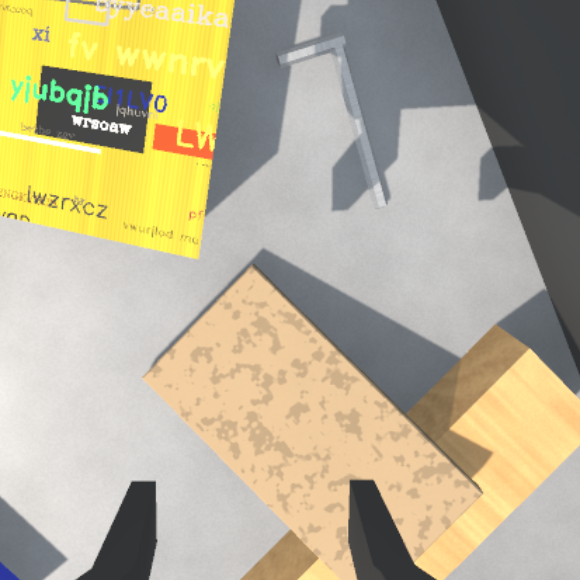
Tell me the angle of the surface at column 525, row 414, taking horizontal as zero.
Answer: 0°
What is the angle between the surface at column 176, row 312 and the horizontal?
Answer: 0°
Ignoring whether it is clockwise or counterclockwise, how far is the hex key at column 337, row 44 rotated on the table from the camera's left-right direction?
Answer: 73°
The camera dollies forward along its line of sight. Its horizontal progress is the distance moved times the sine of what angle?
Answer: 18°
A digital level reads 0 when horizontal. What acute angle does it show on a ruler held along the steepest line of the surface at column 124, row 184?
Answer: 25°
